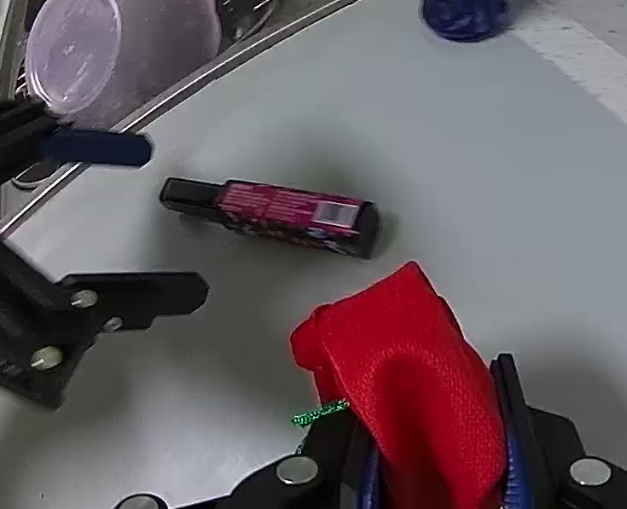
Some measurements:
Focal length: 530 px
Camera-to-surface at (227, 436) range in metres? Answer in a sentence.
From the lens, the surface at (227, 436) is about 0.230 meters away.
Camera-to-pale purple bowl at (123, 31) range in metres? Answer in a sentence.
From the lens, the pale purple bowl at (123, 31) is about 0.370 meters away.
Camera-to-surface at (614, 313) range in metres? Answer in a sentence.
From the lens, the surface at (614, 313) is about 0.194 meters away.
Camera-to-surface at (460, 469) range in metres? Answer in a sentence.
From the lens, the surface at (460, 469) is about 0.082 meters away.
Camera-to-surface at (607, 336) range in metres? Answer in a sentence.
From the lens, the surface at (607, 336) is about 0.191 meters away.
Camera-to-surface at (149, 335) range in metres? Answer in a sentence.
From the lens, the surface at (149, 335) is about 0.271 meters away.
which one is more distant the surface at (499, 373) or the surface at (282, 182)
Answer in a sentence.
Of the two, the surface at (499, 373) and the surface at (282, 182), the farther is the surface at (282, 182).
